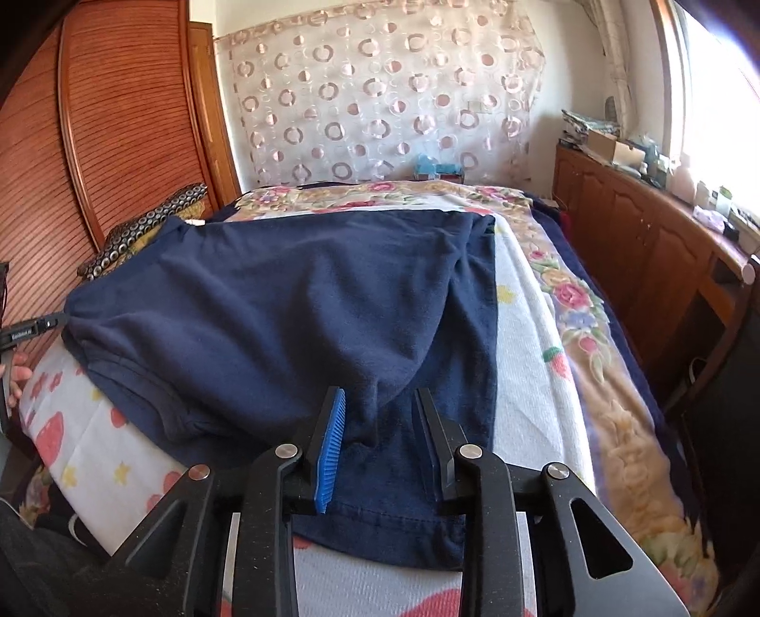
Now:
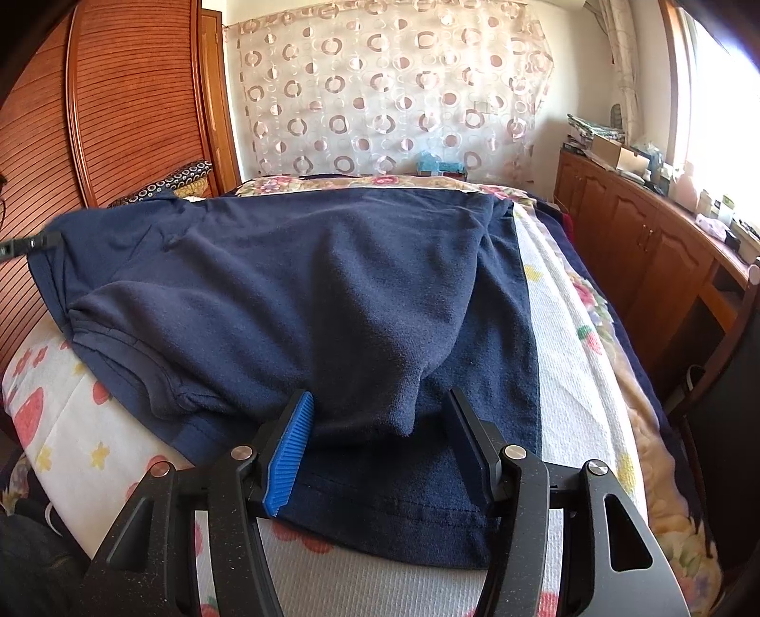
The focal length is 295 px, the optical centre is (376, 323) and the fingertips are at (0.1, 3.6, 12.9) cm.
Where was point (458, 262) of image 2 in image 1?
[427, 293]
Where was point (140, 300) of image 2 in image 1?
[148, 333]
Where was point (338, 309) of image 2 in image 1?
[316, 342]
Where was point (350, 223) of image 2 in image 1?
[332, 255]
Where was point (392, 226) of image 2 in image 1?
[371, 255]
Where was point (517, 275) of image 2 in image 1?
[488, 299]
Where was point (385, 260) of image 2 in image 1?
[360, 294]
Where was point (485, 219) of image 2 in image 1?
[460, 242]
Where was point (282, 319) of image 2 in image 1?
[271, 352]
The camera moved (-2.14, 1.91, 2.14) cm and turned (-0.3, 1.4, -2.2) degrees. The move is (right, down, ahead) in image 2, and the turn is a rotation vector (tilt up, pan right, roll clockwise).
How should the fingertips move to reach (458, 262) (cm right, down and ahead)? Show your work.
Match in image 1: (427, 293)
Lens distortion: small
Without the rotation = (427, 293) rotated by (0.3, -1.4, 2.2) degrees = (421, 293)
Parallax in x = 421 − 458 = -37 px
Pixels from centre = 421 − 376 = 45 px
Depth = (focal length × move right − pixels from centre × move ahead) / parallax = (295 × (-2.14) − 45 × 2.14) / (-37) = (-631.3 − 96.3) / (-37) = -727.6 / (-37) = 19.7 cm
Right of the camera ≈ 5.7 cm
Down from the camera ≈ -4.3 cm
From the fingertips = (right, down, depth) − fingertips = (5.7, -4.3, 19.7) − (0.1, 3.6, 12.9) = (5.6, -7.9, 6.8) cm
Between the fingers? no
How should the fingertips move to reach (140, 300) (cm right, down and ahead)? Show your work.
Match in image 1: (148, 333)
Lens distortion: too large to triangulate
Depth by eye ≈ 16.7 cm
Right of the camera ≈ -17.6 cm
Down from the camera ≈ -1.7 cm
From the fingertips = (right, down, depth) − fingertips = (-17.6, -1.7, 16.7) − (0.1, 3.6, 12.9) = (-17.7, -5.3, 3.8) cm
Between the fingers? no
